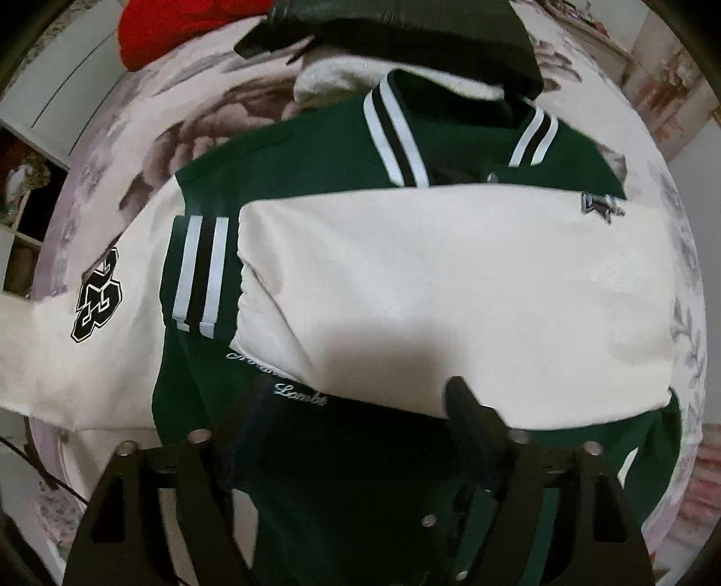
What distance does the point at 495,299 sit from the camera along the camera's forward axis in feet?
0.627

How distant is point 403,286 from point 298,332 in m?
0.082

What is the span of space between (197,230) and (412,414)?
207 mm

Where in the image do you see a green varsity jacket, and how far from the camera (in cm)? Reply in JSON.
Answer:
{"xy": [315, 149], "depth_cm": 23.5}

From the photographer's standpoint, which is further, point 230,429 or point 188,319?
point 188,319

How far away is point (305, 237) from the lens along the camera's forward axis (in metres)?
0.208

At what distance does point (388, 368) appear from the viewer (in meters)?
0.190

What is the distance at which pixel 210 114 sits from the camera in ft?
0.907

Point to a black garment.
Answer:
(397,27)

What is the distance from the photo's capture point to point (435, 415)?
0.593ft

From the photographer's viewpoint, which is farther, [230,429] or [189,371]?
[189,371]

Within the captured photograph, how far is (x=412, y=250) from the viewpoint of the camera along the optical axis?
0.206m

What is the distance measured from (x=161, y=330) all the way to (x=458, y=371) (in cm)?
26.7

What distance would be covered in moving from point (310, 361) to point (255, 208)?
0.129 metres

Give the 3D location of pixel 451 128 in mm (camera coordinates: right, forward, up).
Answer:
(94, 219, 169)

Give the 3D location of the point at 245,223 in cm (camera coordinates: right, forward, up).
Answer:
(-8.5, 19.9, 6.2)

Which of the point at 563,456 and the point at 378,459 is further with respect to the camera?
the point at 378,459

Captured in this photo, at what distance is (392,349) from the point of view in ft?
0.632

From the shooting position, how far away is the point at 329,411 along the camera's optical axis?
18.2 cm
